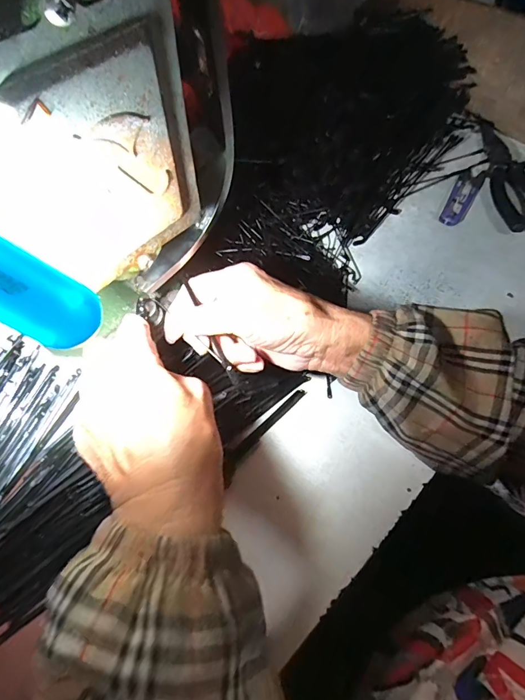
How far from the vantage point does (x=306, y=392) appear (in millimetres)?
346

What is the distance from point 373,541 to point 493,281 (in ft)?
0.879

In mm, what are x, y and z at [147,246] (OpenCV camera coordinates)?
(-64, -58, 221)

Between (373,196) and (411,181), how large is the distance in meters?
0.049

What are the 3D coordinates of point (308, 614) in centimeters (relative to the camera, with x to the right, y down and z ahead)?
(2.8, 16.6, 27.7)

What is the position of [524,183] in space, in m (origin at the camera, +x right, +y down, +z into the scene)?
(0.283, -0.182, 0.451)

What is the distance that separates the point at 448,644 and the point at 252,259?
13.26 inches

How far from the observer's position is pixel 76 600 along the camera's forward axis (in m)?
0.174

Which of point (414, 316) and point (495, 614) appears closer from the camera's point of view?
point (414, 316)

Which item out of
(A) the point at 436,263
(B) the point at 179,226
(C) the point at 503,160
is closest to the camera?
(B) the point at 179,226

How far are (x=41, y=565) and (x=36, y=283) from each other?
231mm

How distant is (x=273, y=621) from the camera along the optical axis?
0.273 meters

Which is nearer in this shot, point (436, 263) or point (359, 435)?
point (359, 435)

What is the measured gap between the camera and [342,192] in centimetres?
42.5

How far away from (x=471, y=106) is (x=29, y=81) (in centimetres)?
56.3

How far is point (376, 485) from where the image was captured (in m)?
0.314

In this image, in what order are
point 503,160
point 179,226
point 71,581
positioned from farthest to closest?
1. point 503,160
2. point 179,226
3. point 71,581

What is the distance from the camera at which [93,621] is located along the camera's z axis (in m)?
0.167

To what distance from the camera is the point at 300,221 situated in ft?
1.377

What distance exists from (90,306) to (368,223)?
349mm

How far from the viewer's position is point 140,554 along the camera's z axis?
185 mm

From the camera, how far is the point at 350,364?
0.297 metres
